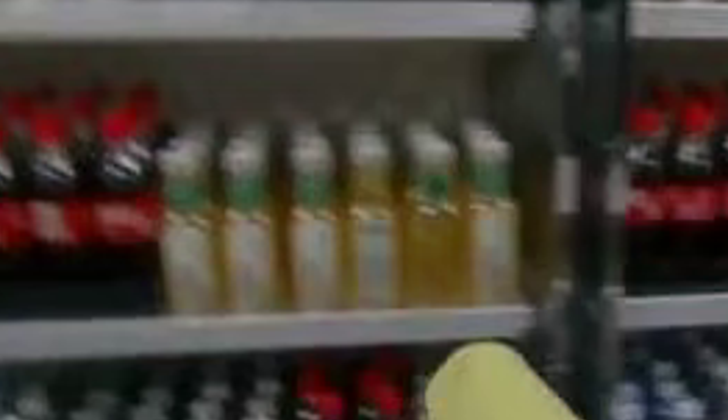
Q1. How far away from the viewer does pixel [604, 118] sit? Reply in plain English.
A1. 98.3 centimeters, roughly.

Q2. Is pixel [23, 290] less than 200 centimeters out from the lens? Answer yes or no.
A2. Yes.

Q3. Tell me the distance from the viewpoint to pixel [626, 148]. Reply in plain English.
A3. 99.9 centimeters.

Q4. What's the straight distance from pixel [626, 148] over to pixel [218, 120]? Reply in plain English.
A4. roughly 63.7 centimeters

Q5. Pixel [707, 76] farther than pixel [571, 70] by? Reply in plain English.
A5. by 41.4 centimeters

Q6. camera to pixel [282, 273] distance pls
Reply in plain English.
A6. 112.8 centimeters.

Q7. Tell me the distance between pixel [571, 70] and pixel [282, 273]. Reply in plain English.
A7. They're about 42.2 centimeters apart.

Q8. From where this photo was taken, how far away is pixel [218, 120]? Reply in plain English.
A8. 138.9 centimeters.

